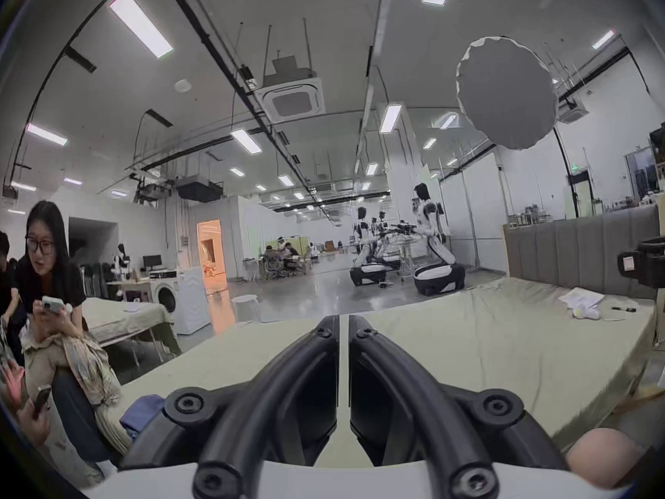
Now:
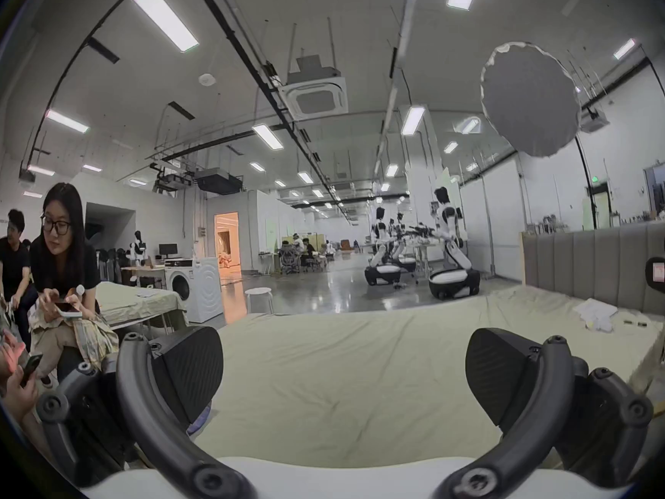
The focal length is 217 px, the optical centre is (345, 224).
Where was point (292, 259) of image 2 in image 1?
[277, 263]
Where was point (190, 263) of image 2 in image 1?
[175, 274]
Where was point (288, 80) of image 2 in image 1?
[265, 83]
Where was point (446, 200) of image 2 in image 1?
[426, 197]
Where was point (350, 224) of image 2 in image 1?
[333, 225]
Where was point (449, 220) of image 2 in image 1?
[431, 216]
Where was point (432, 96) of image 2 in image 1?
[410, 93]
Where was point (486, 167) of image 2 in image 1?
[465, 161]
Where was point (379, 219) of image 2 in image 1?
[361, 218]
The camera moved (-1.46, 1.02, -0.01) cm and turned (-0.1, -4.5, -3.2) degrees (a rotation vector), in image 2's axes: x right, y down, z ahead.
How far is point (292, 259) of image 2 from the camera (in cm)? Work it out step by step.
Match in image 1: (277, 263)
Lens distortion: small
Corrected for the turn = (277, 263) rotated by (0.1, 4.5, 3.2) degrees = (293, 258)
Disparity in x = 293 - 292 = 1 px, too small to triangulate
Estimated depth ≈ 736.4 cm
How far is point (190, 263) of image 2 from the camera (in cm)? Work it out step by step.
Match in image 1: (175, 274)
Lens distortion: too large to triangulate
Estimated depth ≈ 223.9 cm
